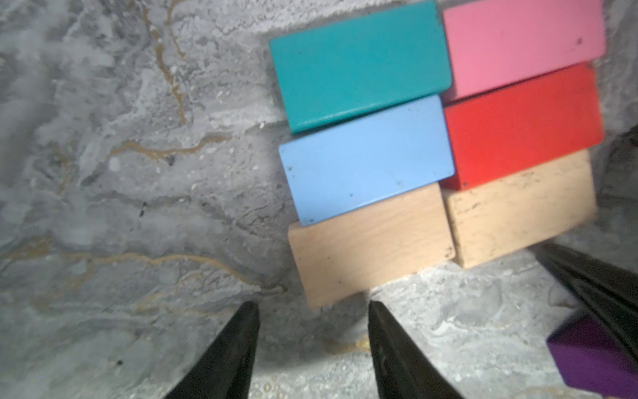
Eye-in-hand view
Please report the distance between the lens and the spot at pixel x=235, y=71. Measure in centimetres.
It's about 8.7 centimetres away.
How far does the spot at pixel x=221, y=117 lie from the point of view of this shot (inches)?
Close to 3.5 inches.
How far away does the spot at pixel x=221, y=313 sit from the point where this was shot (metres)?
Roughly 0.096 metres from the viewpoint.
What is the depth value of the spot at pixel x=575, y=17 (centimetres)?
About 8.0 centimetres from the camera.
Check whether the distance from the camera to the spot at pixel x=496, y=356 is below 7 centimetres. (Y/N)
N
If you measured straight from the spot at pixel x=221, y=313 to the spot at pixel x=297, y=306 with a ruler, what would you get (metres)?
They're about 0.033 metres apart.
